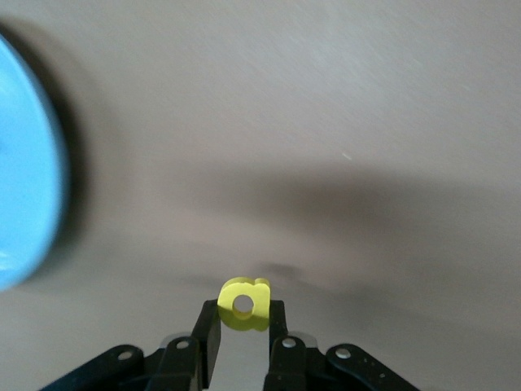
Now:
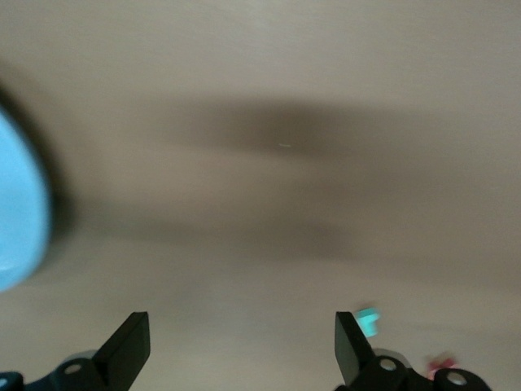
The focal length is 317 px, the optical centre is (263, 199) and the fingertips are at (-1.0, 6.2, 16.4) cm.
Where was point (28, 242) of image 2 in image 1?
[32, 244]
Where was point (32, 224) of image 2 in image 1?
[39, 226]
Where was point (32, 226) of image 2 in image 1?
[39, 229]
